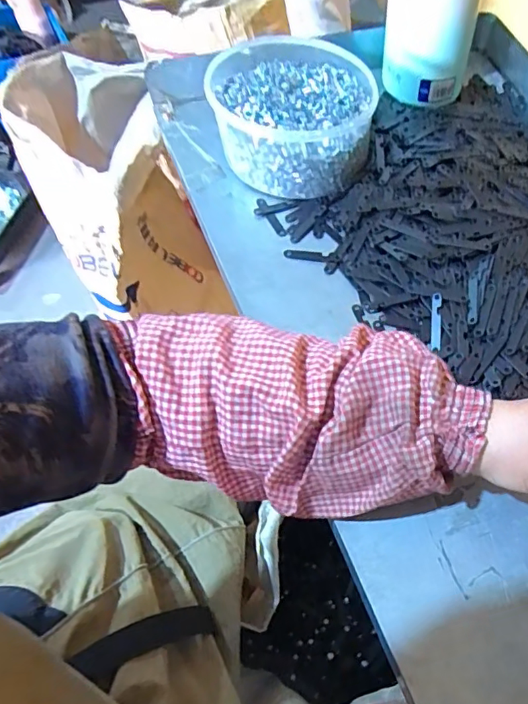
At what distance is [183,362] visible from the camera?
0.32 meters

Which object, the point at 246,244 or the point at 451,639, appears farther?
the point at 246,244

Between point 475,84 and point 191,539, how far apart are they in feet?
2.08

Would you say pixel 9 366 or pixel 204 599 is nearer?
pixel 9 366

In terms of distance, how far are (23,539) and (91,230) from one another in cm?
68.8

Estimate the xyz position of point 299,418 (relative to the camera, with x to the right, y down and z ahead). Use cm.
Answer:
(2.5, 4.1, 29.1)

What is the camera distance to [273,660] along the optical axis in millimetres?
588

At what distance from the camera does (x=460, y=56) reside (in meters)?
0.55

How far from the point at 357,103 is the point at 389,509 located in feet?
1.27

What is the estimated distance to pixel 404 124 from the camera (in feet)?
1.85

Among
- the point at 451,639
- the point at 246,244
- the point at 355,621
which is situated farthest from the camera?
the point at 355,621

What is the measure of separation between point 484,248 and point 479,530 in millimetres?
248

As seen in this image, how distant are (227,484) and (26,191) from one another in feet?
5.65

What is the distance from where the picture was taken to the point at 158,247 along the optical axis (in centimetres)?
134.1

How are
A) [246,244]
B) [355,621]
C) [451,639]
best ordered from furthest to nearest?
[355,621], [246,244], [451,639]

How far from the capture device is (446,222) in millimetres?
457

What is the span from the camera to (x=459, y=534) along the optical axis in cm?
30.8

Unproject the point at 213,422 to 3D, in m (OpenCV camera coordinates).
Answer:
(-0.025, 0.047, 0.319)

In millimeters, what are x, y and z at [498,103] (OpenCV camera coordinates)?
(279, -280, 589)

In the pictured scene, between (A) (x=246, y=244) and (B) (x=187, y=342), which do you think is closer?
(B) (x=187, y=342)

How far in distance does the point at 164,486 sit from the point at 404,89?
522mm

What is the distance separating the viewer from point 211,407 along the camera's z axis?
0.32 meters

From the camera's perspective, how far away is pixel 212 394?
317mm
